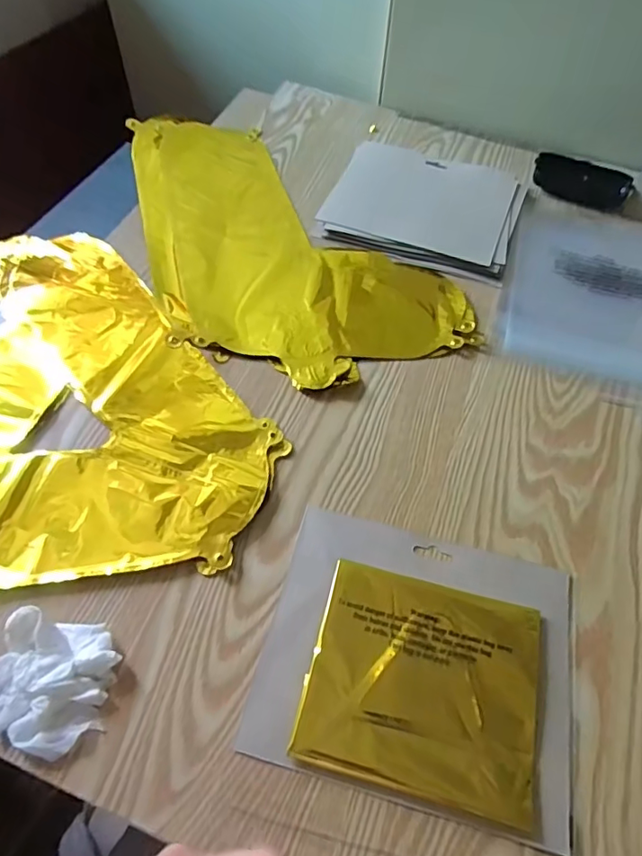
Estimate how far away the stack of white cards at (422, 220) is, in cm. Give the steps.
Edge pixels: (319, 207), (507, 259)
Real size ≈ 21.9 cm
Apparent size = √((507 − 319)² + (259 − 207)²) = 195 px
Focal length ≈ 530 px
Distance from the camera = focal length × real size ÷ apparent size = 530 × 21.9 ÷ 195 = 59.5 cm
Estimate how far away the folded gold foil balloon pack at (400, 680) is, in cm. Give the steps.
Edge pixels: (303, 679), (536, 740)
Real size ≈ 15.2 cm
Apparent size = √((536 − 303)² + (740 − 679)²) = 241 px
Distance from the camera = focal length × real size ÷ apparent size = 530 × 15.2 ÷ 241 = 33.4 cm
